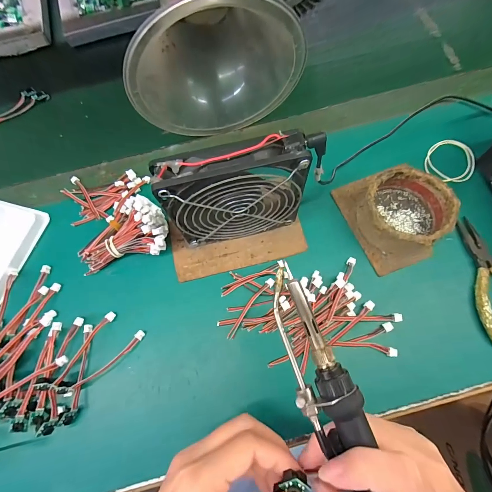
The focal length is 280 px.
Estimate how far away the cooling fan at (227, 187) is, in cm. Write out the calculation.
Edges: (151, 187), (326, 150)
True size ≈ 16.3 cm
Apparent size = √((326 - 151)² + (187 - 150)²) = 179 px
Distance = focal length · true size / apparent size = 280 · 16.3 / 179 = 25.5 cm
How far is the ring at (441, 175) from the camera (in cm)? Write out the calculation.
Edges: (423, 161), (475, 161)
True size ≈ 6.1 cm
Apparent size = 475 - 423 = 52 px
Distance = focal length · true size / apparent size = 280 · 6.1 / 52 = 32.8 cm
